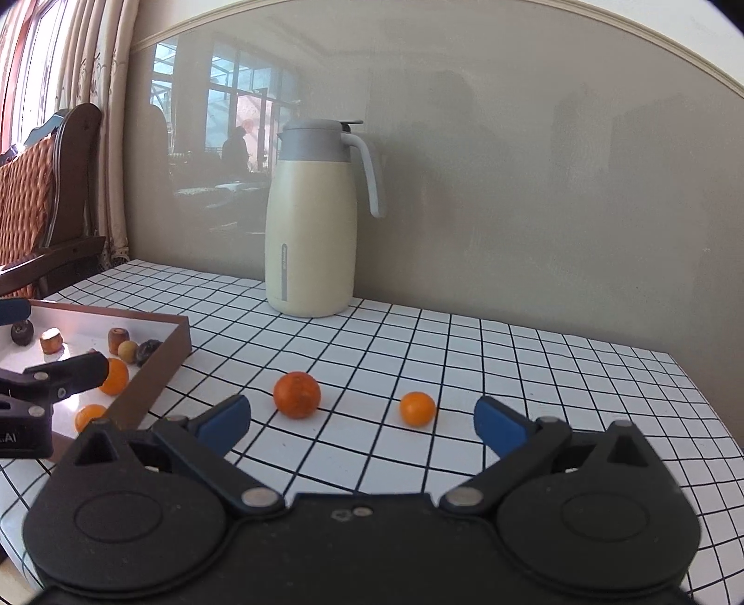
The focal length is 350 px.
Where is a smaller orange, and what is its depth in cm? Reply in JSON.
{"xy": [417, 406], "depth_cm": 28.6}
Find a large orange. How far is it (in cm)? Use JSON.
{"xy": [295, 391], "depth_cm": 28.2}
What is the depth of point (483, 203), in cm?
47.5
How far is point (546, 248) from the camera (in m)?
0.469
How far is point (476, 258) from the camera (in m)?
0.508
